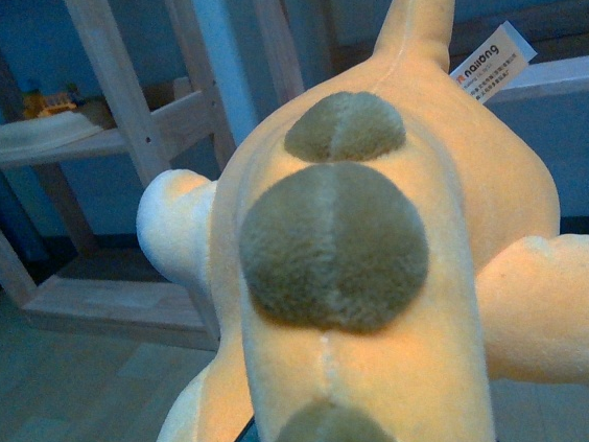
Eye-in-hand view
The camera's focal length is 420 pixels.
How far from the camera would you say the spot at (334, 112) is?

The spot at (334, 112) sits about 7.0 cm away.

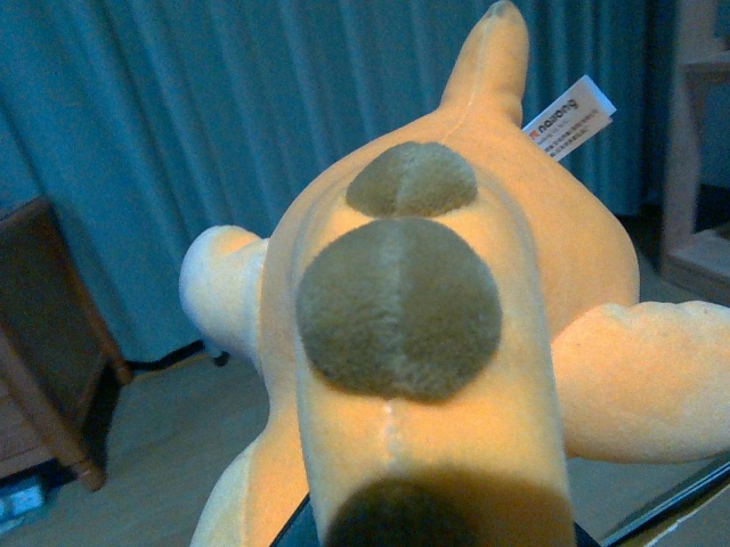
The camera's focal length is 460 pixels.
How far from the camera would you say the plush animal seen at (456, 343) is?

The plush animal seen at (456, 343) sits about 5.9 cm away.

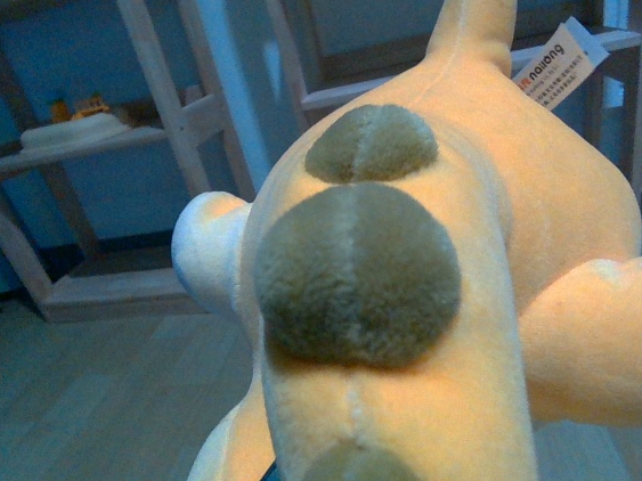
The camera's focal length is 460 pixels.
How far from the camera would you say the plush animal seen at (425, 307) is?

The plush animal seen at (425, 307) sits about 5.5 cm away.

